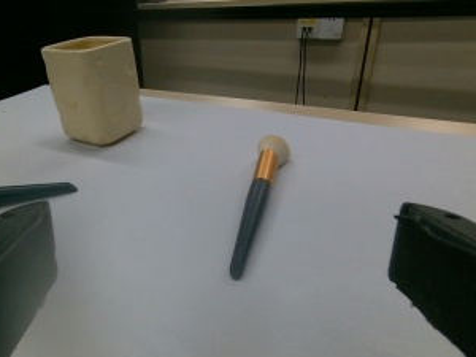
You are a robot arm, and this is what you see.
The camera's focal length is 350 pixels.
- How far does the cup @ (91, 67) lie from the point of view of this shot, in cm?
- 35.3 cm.
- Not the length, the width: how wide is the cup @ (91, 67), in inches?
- 3.8 in.
